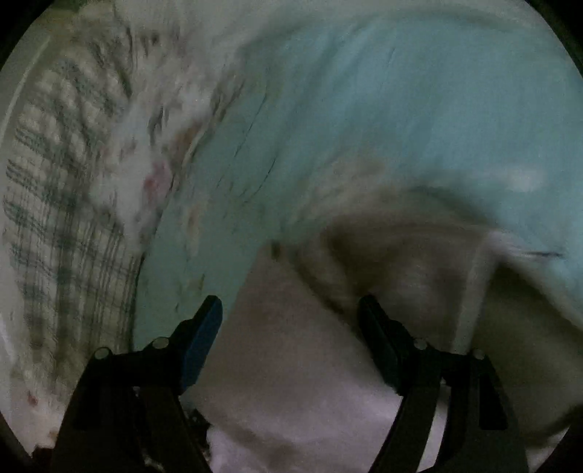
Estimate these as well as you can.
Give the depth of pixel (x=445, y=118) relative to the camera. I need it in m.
0.099 metres.

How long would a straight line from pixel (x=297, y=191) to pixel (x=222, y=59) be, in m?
0.330 metres.

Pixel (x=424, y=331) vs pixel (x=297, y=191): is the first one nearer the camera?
Yes.

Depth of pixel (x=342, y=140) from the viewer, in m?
0.148 metres.

